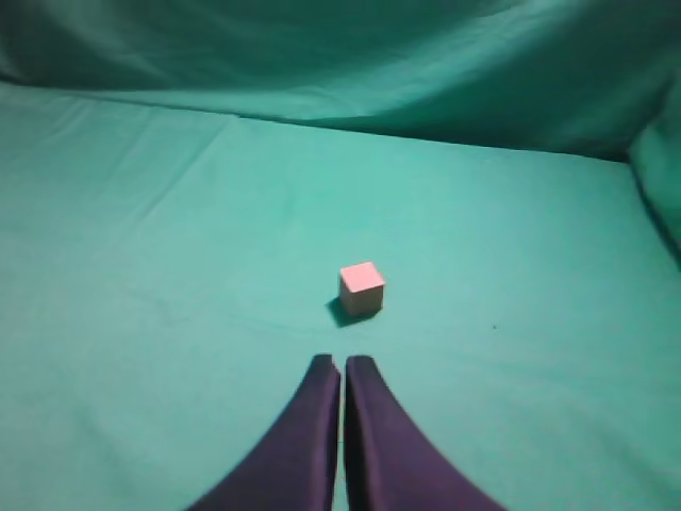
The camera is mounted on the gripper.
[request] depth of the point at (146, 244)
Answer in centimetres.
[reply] 51.5 centimetres or so.
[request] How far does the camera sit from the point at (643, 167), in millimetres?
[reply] Maybe 612 millimetres.
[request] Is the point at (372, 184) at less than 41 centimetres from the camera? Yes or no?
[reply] No.
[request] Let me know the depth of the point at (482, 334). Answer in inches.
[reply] The camera is 17.1 inches from the point at (482, 334).
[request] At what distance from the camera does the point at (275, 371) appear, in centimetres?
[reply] 39.7 centimetres, roughly.
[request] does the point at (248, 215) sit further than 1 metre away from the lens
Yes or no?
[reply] No.
